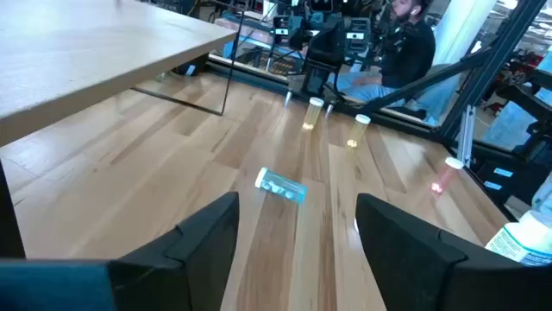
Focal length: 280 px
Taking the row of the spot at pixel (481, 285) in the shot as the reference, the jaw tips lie above it.
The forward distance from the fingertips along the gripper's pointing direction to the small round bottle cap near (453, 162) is 0.331m.
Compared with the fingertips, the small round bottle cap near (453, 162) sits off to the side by 0.277m right.
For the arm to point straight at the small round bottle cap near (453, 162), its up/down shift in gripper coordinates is 0.108m down.
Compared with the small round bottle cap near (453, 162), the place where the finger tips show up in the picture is lower.
